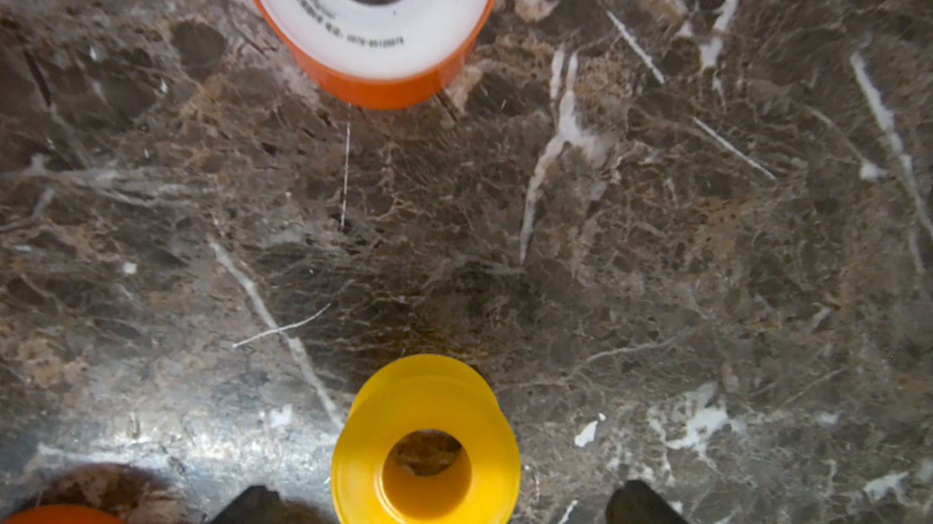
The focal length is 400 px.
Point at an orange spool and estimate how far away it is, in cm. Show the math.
Pixel: (372, 9)
Edge pixels: (266, 19), (487, 19)
Apparent size = 487 - 266 = 221 px
Physical size: about 6.0 cm
Distance = focal length * physical size / apparent size = 400 * 6.0 / 221 = 10.9 cm
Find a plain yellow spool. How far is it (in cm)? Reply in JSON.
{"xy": [426, 465], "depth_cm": 14.7}
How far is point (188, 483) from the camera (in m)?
0.139
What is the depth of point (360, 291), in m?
0.139
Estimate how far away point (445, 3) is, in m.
0.110
